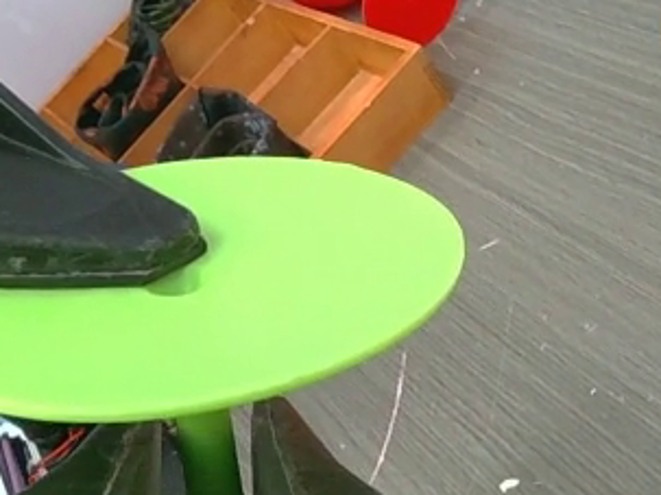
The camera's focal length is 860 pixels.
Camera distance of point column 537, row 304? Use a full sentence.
Judging by eye, point column 537, row 304 is 44.5cm from the camera.
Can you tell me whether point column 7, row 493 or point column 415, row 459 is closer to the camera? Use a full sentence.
Between point column 7, row 493 and point column 415, row 459, the one more in the foreground is point column 415, row 459.
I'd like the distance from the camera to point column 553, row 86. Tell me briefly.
The scene depth at point column 553, row 86 is 52.6cm.
